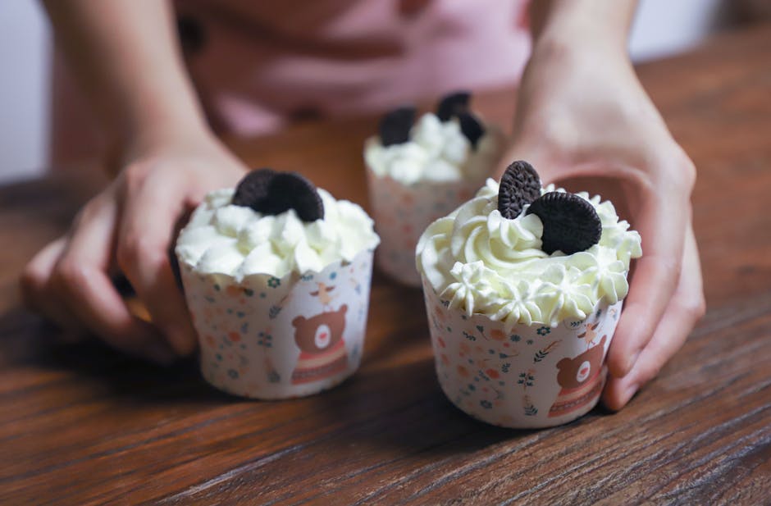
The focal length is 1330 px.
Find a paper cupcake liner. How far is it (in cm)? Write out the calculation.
Location: (520, 365)
Endpoints: (435, 357), (605, 373)
Size in the image = sqrt((605 - 435)^2 + (373 - 357)^2) = 171 px
Physical size ≈ 5.4 cm
Distance from the camera = focal length * physical size / size in the image = 1330 * 5.4 / 171 = 42.0 cm
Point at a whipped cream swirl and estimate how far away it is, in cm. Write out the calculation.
Location: (521, 266)
Endpoints: (416, 254), (627, 271)
Size in the image = sqrt((627 - 416)^2 + (271 - 254)^2) = 212 px
Physical size ≈ 6.5 cm
Distance from the camera = focal length * physical size / size in the image = 1330 * 6.5 / 212 = 40.8 cm
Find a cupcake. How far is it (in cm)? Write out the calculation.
Location: (524, 299)
Endpoints: (509, 425), (536, 174)
Size in the image = sqrt((536 - 509)^2 + (425 - 174)^2) = 252 px
Physical size ≈ 7.8 cm
Distance from the camera = focal length * physical size / size in the image = 1330 * 7.8 / 252 = 41.2 cm
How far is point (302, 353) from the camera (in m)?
0.44
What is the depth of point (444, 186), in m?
0.50
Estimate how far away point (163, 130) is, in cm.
51.6
